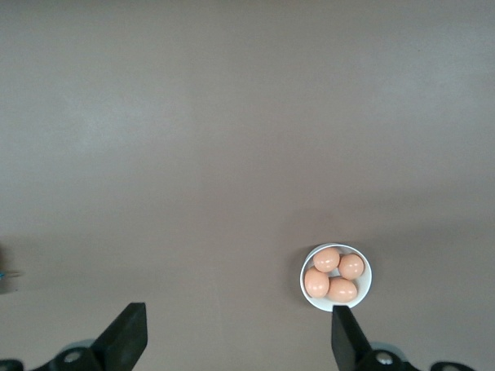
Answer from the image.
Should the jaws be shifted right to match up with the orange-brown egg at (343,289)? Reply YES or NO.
YES
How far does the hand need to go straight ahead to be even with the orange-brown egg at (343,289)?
0.342 m
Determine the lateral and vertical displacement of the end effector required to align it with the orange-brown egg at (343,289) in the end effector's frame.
right by 0.148 m, down by 0.134 m
